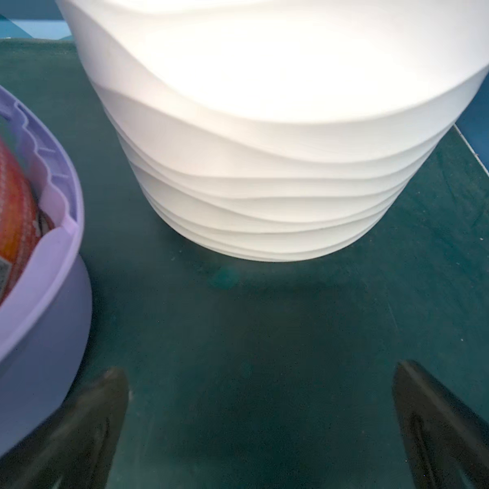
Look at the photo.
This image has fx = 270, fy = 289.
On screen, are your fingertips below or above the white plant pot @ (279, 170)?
below
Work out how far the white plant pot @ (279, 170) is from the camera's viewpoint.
11.5 centimeters
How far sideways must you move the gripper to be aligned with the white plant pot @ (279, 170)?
0.8 centimeters right
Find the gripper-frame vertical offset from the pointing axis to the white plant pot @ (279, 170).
5.9 centimeters up
